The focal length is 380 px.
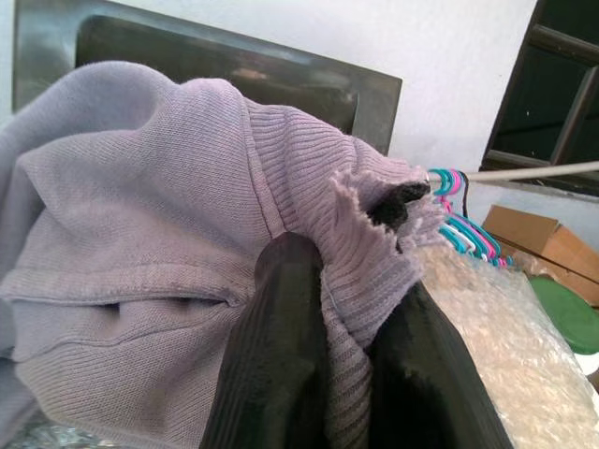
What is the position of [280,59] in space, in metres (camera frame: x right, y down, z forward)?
(-0.024, -0.201, 0.475)

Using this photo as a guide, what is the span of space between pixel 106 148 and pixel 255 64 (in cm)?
40.0

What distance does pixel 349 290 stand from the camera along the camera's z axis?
6.5 cm

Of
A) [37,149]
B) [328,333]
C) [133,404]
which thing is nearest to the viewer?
[328,333]

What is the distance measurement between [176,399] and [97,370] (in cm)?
2.0

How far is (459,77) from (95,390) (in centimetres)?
85.7

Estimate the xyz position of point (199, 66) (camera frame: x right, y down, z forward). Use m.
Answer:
(-0.118, -0.181, 0.448)

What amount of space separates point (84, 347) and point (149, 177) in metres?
0.046

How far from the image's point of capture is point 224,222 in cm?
10.4

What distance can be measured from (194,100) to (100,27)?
409 mm

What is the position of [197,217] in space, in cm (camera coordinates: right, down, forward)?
(-2.8, -0.1, 10.4)

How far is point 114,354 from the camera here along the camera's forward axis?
9.1 cm

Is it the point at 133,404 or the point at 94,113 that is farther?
the point at 94,113

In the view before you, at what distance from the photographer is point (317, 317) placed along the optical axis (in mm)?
62

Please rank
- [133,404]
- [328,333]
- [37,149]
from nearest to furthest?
1. [328,333]
2. [133,404]
3. [37,149]

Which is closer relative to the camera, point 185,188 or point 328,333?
point 328,333

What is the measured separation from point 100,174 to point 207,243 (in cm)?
3.5

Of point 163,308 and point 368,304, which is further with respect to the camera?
point 163,308

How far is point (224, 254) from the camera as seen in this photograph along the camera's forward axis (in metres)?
0.106

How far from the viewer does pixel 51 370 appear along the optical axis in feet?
0.307

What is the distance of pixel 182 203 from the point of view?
0.341 ft

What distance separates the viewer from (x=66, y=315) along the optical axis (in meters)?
0.098

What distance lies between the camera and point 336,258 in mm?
72
